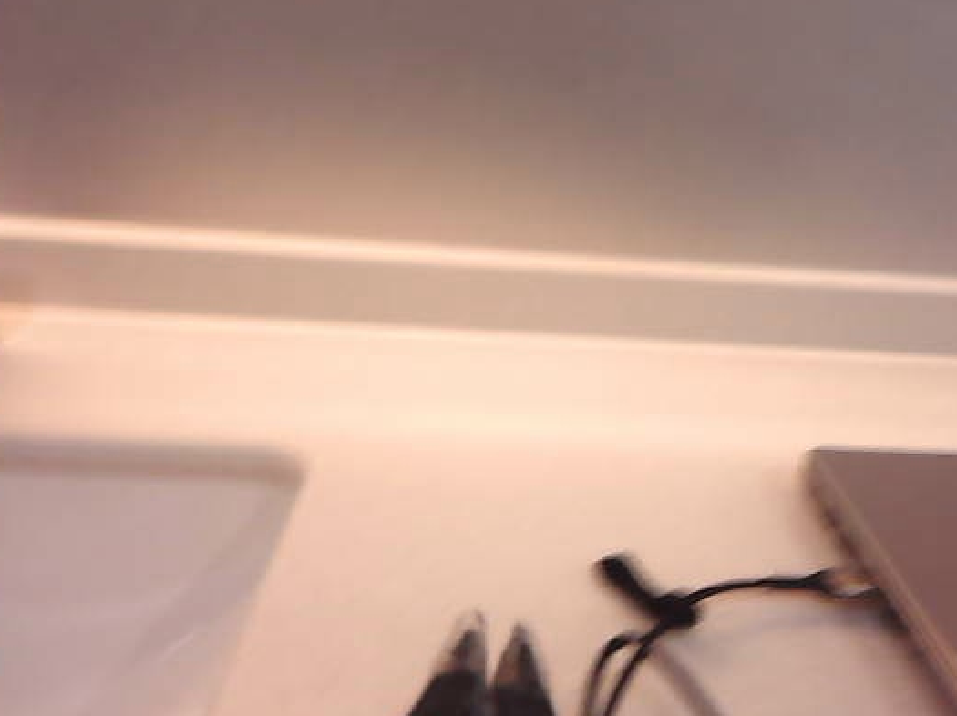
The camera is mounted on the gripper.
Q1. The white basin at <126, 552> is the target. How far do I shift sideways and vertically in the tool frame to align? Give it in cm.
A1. It's 16.1 cm left and 14.7 cm down.

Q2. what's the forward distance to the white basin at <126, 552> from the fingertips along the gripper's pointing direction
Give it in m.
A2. 0.167 m in the pointing direction.

